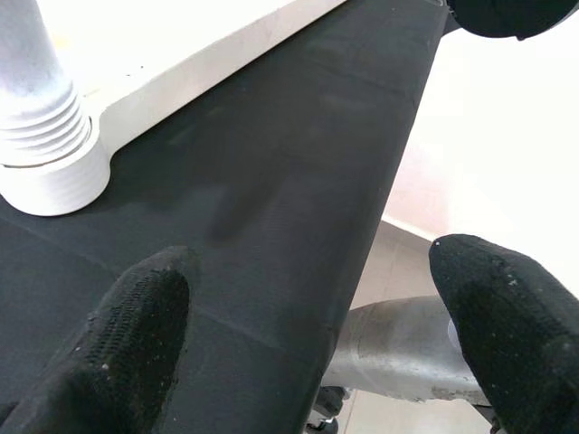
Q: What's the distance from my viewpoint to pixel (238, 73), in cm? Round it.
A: Approximately 30 centimeters.
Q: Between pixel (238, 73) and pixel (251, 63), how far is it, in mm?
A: Straight line: 21 millimeters.
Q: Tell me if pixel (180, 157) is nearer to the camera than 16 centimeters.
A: no
